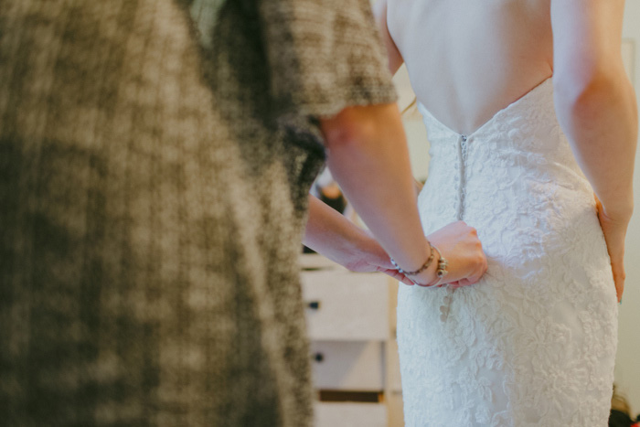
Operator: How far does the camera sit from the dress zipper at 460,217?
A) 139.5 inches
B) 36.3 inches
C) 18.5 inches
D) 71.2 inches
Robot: B)
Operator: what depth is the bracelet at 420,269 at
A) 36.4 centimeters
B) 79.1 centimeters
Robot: B)
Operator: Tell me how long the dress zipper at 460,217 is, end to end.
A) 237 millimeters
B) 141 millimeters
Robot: A)
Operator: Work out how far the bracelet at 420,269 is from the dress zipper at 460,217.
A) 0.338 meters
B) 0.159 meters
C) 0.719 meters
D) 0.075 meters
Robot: B)
